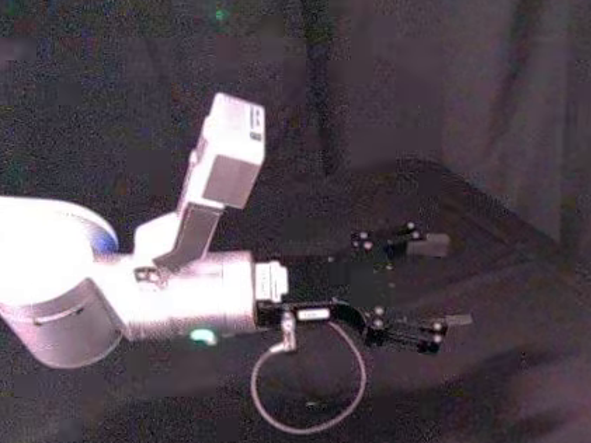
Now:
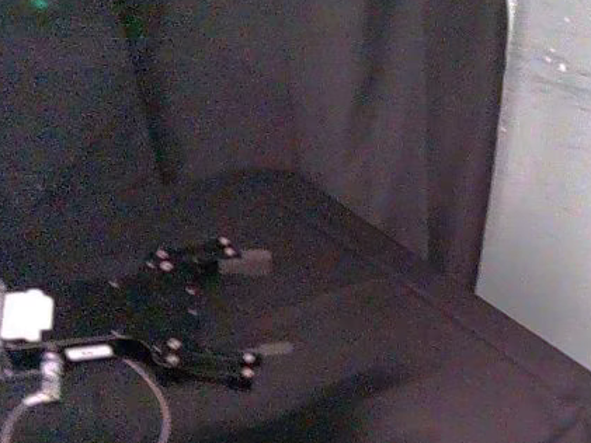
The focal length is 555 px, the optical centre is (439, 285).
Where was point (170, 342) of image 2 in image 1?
[376, 309]
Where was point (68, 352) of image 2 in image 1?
[299, 313]
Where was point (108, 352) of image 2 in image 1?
[327, 315]
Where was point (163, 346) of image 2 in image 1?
[371, 312]
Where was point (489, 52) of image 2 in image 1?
out of view
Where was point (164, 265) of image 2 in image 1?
[366, 245]
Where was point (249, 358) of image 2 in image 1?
[437, 326]
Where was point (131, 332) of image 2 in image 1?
[346, 299]
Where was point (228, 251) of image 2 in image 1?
[414, 234]
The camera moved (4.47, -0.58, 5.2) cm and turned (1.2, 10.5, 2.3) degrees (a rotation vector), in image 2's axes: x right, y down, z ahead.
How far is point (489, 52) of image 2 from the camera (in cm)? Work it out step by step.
In image 1: out of view, so can't triangulate
Depth: about 78.8 cm
